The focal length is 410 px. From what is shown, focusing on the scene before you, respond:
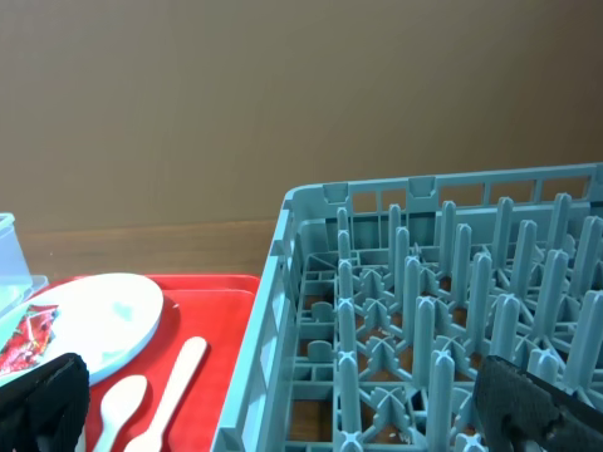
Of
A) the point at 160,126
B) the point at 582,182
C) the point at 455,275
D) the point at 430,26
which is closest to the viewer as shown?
the point at 455,275

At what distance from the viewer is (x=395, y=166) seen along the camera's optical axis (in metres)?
0.606

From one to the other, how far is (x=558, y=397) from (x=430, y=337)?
0.719 ft

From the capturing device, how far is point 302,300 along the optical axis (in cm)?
41.6

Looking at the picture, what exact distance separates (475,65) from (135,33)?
0.461 m

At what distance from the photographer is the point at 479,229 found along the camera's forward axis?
47.2cm

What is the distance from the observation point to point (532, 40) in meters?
0.525

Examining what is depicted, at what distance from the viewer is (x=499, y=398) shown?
88 millimetres

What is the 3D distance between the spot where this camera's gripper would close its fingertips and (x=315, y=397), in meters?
0.245

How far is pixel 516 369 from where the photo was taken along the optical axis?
84mm

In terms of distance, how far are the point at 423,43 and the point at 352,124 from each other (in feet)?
0.450

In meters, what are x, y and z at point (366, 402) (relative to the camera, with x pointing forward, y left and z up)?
(0.304, -0.048, -0.131)

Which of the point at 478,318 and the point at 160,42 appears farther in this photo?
the point at 160,42

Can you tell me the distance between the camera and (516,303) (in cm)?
26.7

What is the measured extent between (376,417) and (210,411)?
12.9 cm

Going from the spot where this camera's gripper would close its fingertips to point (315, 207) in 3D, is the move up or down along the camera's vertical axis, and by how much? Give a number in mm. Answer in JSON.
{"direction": "up", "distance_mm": 56}

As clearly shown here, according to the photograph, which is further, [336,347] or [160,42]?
[160,42]

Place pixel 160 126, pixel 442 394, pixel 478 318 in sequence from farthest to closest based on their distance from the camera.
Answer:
pixel 160 126 → pixel 478 318 → pixel 442 394

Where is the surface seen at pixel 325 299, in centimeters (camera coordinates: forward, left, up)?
(42.9, -2.5, -7.7)

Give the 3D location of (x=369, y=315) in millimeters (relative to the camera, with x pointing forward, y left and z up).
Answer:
(372, -62, -81)

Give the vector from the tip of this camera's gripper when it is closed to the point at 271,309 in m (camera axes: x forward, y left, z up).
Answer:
(0.191, 0.016, -0.024)

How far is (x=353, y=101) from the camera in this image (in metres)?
0.571

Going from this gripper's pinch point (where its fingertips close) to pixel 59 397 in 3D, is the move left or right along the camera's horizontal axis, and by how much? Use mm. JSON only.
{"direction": "left", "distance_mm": 44}

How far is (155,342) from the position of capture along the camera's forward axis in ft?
1.304

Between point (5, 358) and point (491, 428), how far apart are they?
1.424 feet

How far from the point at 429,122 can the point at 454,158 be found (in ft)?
0.218

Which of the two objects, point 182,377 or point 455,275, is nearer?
point 182,377
